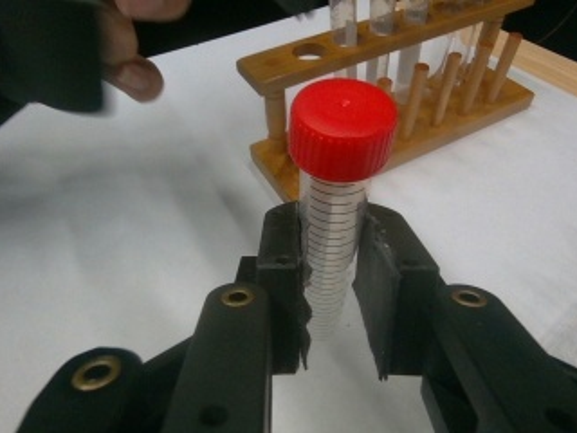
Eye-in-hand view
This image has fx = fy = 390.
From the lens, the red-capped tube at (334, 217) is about 7.7cm away.
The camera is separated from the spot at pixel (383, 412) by 18.7cm.
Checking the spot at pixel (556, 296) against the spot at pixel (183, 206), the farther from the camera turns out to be the spot at pixel (183, 206).
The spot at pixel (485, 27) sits 31.8cm from the camera.
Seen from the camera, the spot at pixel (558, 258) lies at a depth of 23.9cm.
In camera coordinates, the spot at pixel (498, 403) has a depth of 4.7cm.
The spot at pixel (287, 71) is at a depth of 23.6cm.
